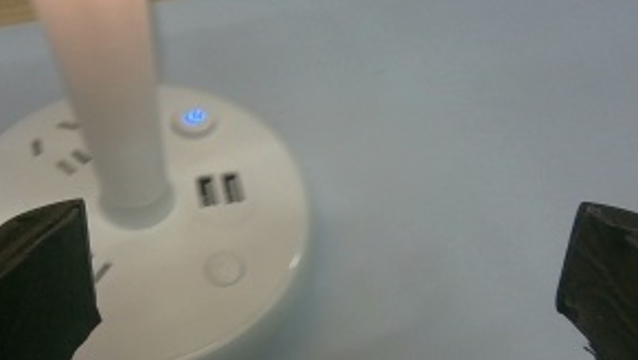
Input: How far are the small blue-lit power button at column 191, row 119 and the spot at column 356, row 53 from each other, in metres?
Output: 0.124 metres
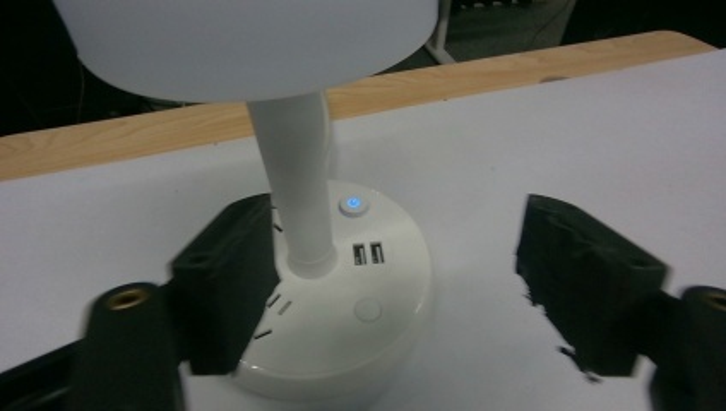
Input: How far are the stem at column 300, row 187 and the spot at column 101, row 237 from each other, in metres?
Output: 0.172 metres
